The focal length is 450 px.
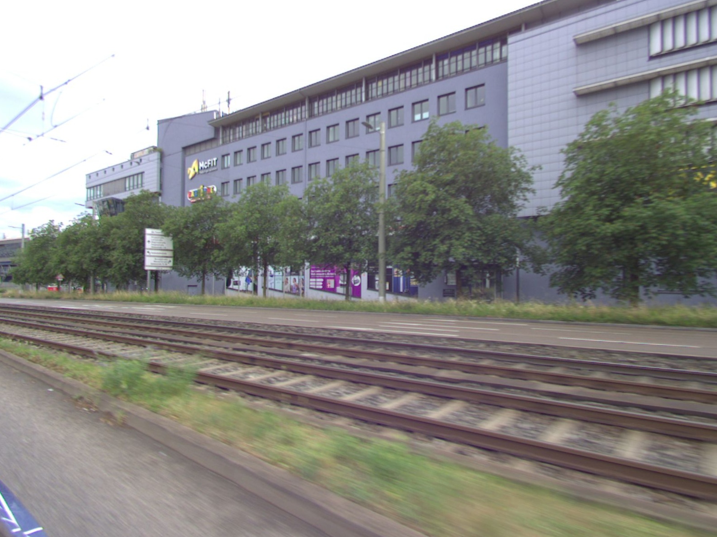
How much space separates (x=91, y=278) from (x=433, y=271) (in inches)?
1669

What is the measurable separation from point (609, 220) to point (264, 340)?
14890 millimetres

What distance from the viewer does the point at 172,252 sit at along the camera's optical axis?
140 ft

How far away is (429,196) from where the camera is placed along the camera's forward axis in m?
25.1

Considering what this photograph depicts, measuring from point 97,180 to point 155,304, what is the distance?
5269 cm

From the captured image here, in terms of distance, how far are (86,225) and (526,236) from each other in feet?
158

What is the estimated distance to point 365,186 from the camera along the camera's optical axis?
3029 centimetres

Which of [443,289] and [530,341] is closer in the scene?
[530,341]

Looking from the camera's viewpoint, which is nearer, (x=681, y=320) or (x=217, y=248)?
(x=681, y=320)

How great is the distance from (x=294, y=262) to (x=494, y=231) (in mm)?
12830

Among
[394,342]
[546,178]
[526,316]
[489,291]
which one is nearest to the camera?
[394,342]

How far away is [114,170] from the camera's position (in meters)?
74.8

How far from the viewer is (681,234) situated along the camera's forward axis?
16551 mm

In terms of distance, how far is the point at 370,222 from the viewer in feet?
99.0

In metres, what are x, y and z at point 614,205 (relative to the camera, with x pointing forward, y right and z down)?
(19.40, 10.90, -2.62)

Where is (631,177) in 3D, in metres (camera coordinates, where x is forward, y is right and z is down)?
(18.69, 11.23, -3.64)

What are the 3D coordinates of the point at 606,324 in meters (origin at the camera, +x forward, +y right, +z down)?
(17.38, 9.46, 2.09)

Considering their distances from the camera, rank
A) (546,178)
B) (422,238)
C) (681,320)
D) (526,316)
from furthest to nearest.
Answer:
1. (546,178)
2. (422,238)
3. (526,316)
4. (681,320)

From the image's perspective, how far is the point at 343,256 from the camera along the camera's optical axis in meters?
29.4

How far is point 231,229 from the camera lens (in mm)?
35350

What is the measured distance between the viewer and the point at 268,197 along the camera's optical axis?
1415 inches

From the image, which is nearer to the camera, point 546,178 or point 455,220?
point 455,220

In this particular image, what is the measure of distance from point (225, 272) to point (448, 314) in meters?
24.8
